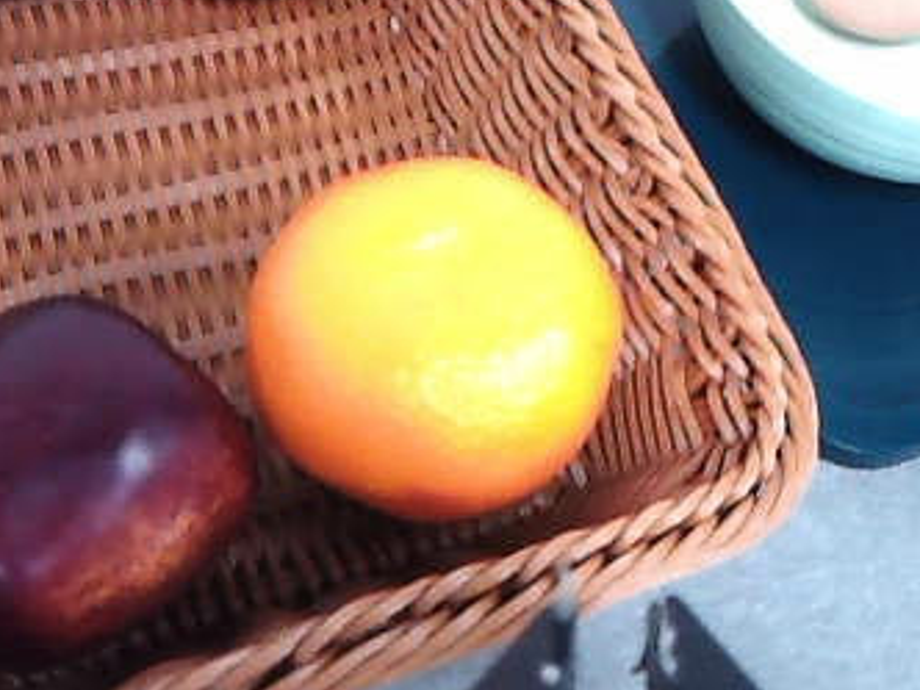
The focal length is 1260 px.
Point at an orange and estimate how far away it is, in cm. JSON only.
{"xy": [433, 311], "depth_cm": 23.8}
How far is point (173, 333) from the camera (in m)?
0.293
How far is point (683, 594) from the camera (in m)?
0.297
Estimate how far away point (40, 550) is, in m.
0.210
